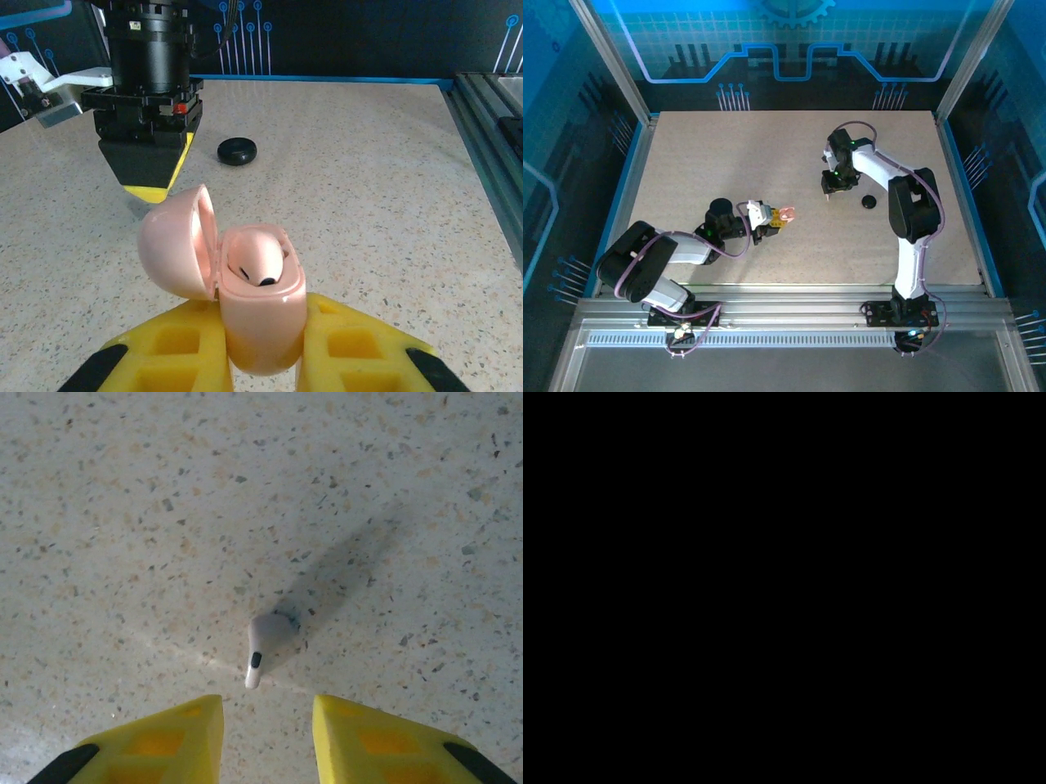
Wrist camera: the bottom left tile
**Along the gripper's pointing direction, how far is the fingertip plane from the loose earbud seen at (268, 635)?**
Approximately 0.025 meters.

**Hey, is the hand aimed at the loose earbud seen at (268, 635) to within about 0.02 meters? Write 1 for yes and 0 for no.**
1

